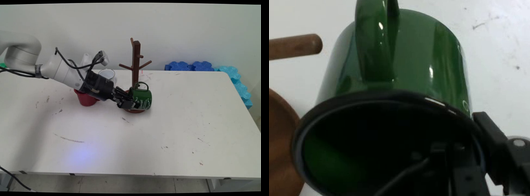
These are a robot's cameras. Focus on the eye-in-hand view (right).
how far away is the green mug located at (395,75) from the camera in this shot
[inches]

About 6.1 in.

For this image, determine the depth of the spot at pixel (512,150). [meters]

About 0.144 m.

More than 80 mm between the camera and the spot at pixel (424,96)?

Yes.

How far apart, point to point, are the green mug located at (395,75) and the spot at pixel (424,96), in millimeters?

About 15 mm.

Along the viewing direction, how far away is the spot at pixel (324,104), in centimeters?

About 14.9 cm.

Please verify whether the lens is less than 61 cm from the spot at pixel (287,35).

Yes.

